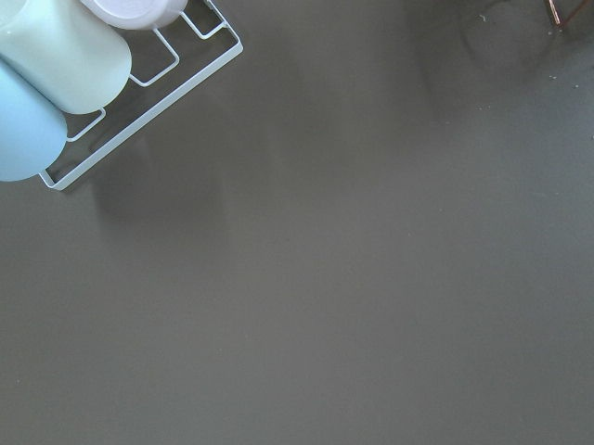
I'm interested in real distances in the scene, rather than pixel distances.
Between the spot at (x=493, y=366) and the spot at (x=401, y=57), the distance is 11.4 inches.
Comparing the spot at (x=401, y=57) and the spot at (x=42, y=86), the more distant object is the spot at (x=401, y=57).
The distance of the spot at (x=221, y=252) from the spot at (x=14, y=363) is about 8.8 inches.
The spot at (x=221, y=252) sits 15.7 inches from the camera.
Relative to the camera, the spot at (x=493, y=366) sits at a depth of 14.4 inches.
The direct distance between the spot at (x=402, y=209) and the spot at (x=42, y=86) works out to 11.8 inches.
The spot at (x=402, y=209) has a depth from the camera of 15.3 inches.
